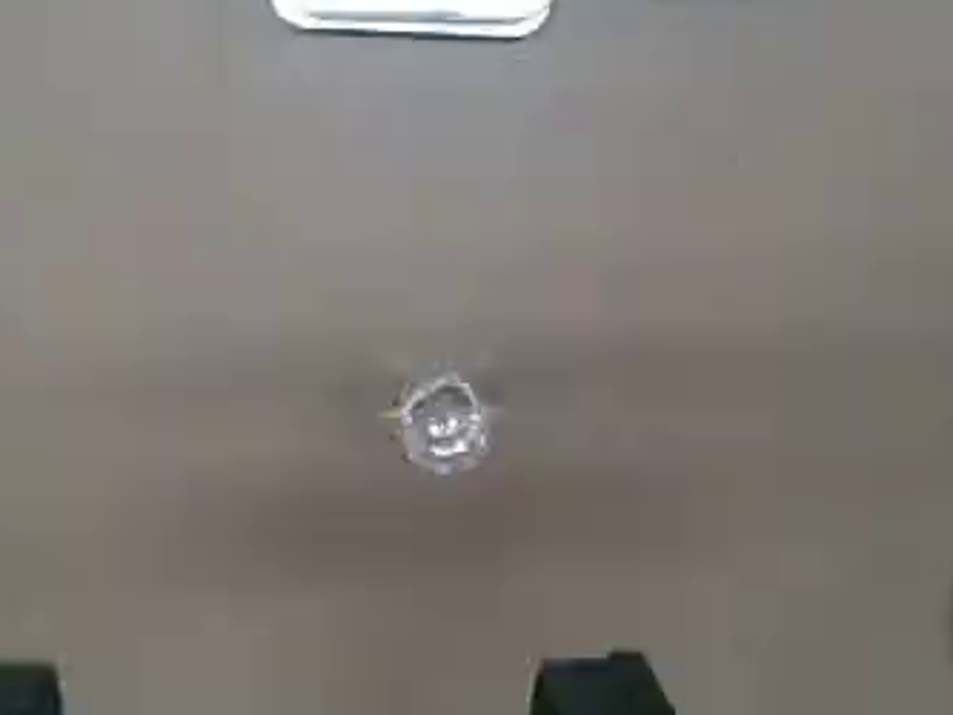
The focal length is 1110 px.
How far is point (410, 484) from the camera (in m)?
0.656
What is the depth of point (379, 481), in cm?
65.5
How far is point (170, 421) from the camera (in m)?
0.648
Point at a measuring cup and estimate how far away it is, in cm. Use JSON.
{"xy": [445, 427], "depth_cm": 63.8}
